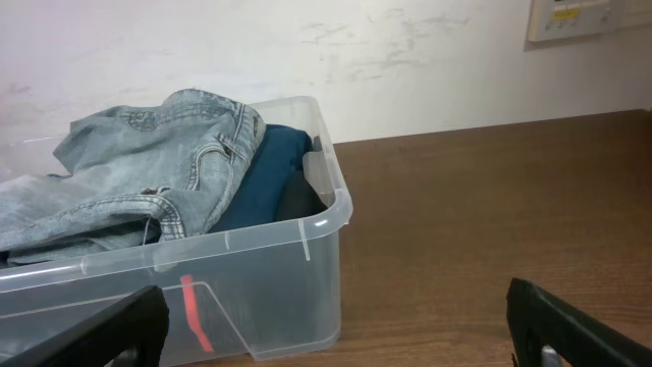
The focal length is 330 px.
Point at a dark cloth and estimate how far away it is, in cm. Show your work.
Position in the image: (300, 203)
Edge pixels: (276, 213), (312, 189)
Size in the image = √((312 − 276)² + (213 − 189)²) = 43 px
Actual size ≈ 3.8 cm
Depth = focal length × actual size / size in the image = 330 × 3.8 / 43 = 29.2 cm
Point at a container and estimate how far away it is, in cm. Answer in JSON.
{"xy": [259, 271], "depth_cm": 20.6}
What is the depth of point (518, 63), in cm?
55.7
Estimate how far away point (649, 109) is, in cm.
58.7
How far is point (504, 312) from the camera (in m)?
0.086
